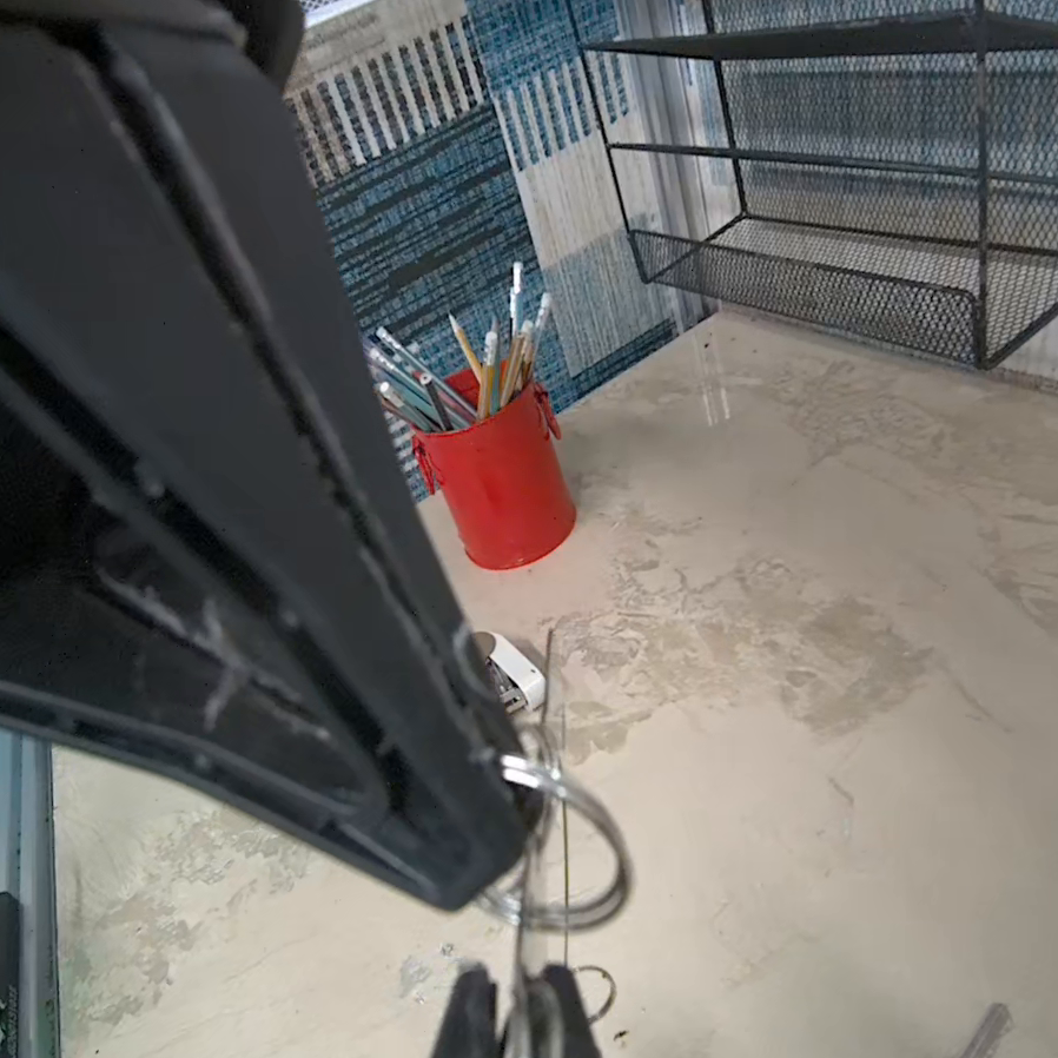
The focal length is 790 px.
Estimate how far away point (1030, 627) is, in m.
0.411
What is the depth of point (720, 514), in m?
0.560
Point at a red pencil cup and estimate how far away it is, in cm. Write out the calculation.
Position in the image: (495, 469)
Edge pixels: (479, 421), (537, 558)
Size in pixels = √((537 − 479)² + (558 − 421)²) = 149 px
Real size ≈ 10.9 cm
Distance from the camera = focal length × real size ÷ size in pixels = 790 × 10.9 ÷ 149 = 57.8 cm
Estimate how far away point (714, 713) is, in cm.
43.6
